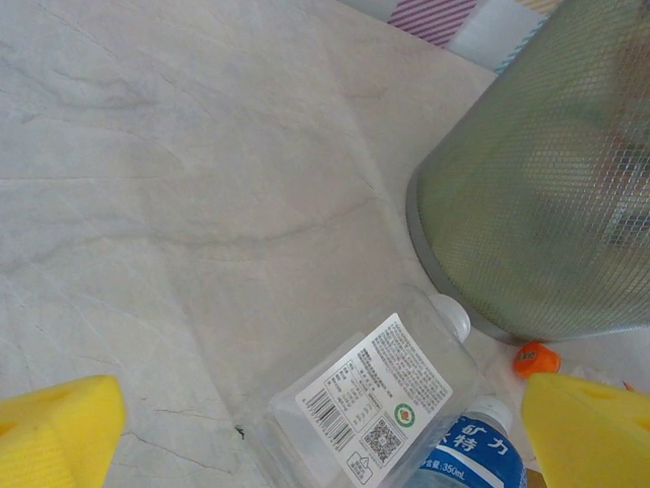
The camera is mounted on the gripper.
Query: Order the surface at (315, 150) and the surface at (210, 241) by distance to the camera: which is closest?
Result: the surface at (210, 241)
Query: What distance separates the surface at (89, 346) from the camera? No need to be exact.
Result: ~9 in
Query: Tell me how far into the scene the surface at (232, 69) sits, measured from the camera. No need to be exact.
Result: ~14 in
